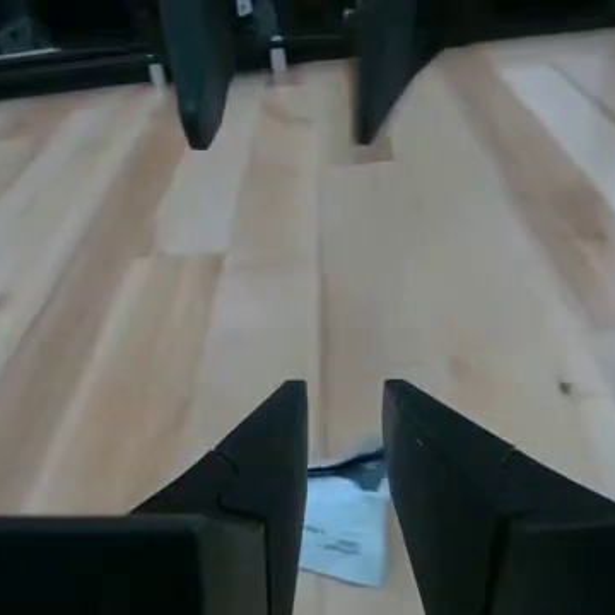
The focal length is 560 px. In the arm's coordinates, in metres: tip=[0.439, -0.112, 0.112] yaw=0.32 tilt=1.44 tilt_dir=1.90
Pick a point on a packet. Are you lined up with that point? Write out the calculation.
Packet: at (344, 523)
Where the gripper would land if lowered straight down: (357, 582)
Offset right in the image ~ -0.002 m
Offset up in the image ~ 0.015 m
Image right, in the arm's axes = (cos(yaw), sin(yaw)) = (cos(0.32), sin(0.32)) = (0.949, 0.315)
Image up, in the arm's axes = (-sin(yaw), cos(yaw)) = (-0.315, 0.949)
Move = offset right * image right + offset up * image up = -0.002 * (0.949, 0.315) + 0.015 * (-0.315, 0.949) = (-0.007, 0.014) m
New position = tip + move = (0.439, -0.112) + (-0.007, 0.014) = (0.432, -0.098) m
Length of the move = sqrt((-0.007)**2 + 0.014**2) = 0.016 m
Lined up (within 0.02 m)? 0.016 < 0.02, so yes
